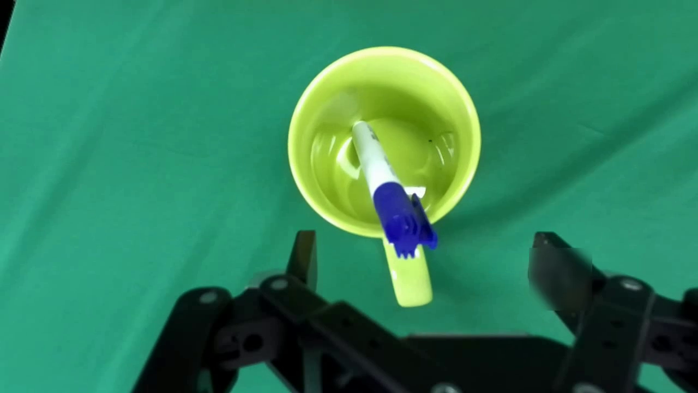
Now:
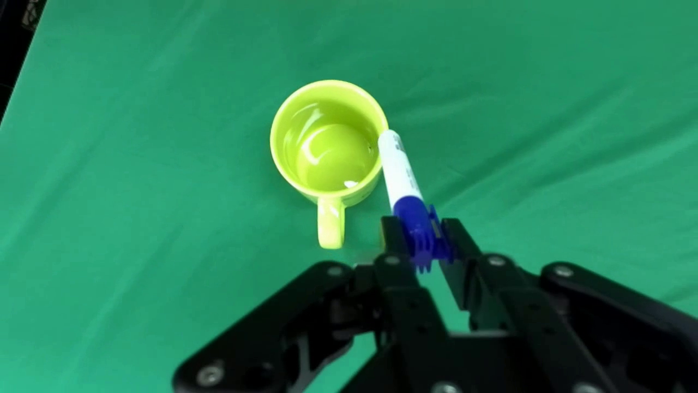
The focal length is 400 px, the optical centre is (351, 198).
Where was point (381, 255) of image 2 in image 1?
on the gripper
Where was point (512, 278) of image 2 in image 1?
on the gripper
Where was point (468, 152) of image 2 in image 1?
[610, 98]
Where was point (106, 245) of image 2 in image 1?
[119, 263]
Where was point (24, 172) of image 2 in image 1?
[13, 175]
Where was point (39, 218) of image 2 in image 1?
[34, 234]
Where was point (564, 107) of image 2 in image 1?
out of view
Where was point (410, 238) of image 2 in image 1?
on the gripper
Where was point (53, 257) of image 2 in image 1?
[54, 283]
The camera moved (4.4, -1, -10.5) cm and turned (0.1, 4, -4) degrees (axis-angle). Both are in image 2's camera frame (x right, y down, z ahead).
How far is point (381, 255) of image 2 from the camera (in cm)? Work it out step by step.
Same point in image 1: it moves with the camera, so can't triangulate
Estimated depth: about 13.1 cm
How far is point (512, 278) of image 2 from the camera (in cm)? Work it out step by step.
Same point in image 1: it moves with the camera, so can't triangulate
Estimated depth: about 11.8 cm
